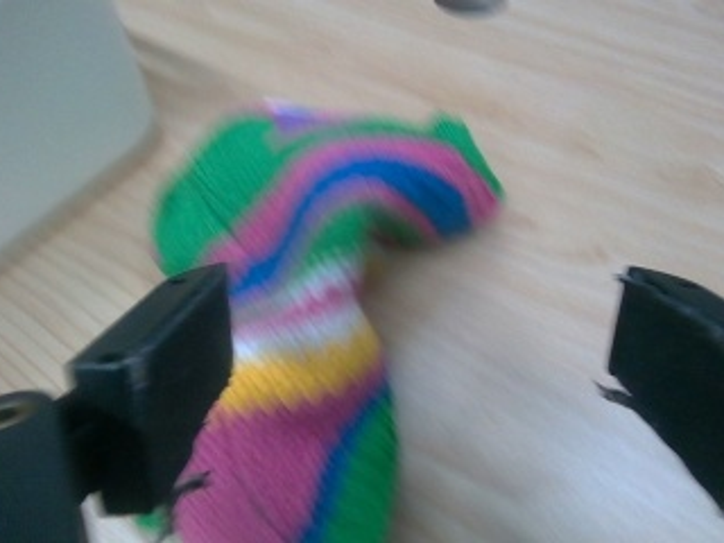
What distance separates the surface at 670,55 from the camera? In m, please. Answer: Roughly 0.281 meters.
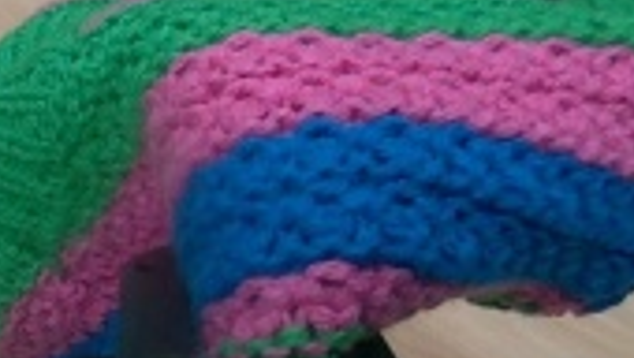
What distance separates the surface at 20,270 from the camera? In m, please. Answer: Roughly 0.092 meters.
